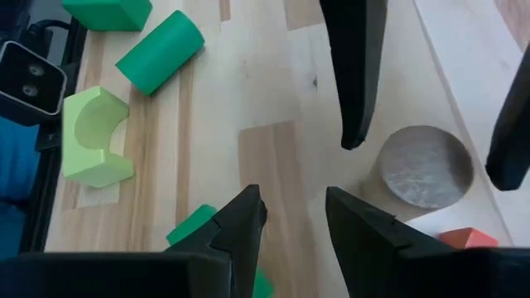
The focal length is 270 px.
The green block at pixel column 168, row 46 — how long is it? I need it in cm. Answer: approx. 5.9 cm
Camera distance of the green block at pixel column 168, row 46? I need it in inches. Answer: approx. 7.4 in
